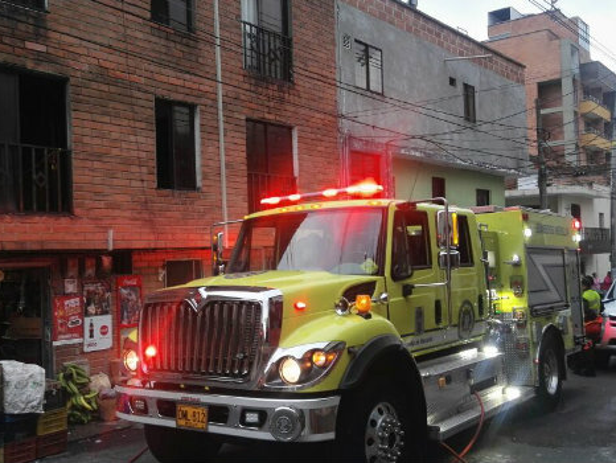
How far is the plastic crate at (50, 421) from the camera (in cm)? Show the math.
Endpoints: (37, 421), (67, 421)
Real span ≈ 33.8 cm
Span in the image = 67 - 37 = 30 px
Focal length ≈ 650 px
Distance = focal length · real span / span in the image = 650 · 33.8 / 30 = 732.3 cm
